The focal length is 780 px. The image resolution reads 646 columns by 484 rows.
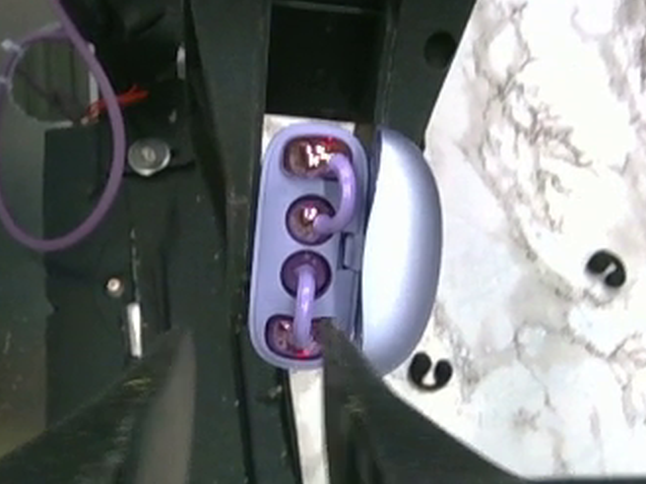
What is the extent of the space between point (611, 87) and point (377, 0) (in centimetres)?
42.5

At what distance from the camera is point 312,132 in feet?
0.634

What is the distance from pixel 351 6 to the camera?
0.689ft

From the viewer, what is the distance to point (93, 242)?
53.1 centimetres

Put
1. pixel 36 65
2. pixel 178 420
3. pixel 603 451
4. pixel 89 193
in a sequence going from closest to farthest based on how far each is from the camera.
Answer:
pixel 178 420 < pixel 603 451 < pixel 89 193 < pixel 36 65

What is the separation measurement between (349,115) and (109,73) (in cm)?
34.0

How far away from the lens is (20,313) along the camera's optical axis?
0.512 meters

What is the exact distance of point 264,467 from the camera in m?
0.472

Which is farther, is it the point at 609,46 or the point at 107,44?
the point at 609,46

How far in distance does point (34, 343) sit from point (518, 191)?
34.5 cm

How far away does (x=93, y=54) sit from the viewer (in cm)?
48.8

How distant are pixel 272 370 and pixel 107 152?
20.4 centimetres

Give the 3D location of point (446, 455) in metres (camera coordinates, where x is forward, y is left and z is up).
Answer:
(0.086, -0.013, -0.024)

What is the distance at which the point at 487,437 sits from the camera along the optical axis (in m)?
0.478

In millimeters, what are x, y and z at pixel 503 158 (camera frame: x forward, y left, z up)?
(557, -127, 60)

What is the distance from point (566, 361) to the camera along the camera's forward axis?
496mm

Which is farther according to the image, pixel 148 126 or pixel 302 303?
pixel 148 126

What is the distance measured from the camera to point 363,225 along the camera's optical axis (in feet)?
0.617

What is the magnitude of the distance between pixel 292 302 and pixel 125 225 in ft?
1.211

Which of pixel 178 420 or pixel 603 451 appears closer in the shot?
pixel 178 420

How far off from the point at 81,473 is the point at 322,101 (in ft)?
0.563

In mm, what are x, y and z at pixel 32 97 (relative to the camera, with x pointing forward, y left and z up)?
(582, 223, 111)

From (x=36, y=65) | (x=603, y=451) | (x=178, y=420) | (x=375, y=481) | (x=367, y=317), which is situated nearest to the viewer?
(x=375, y=481)
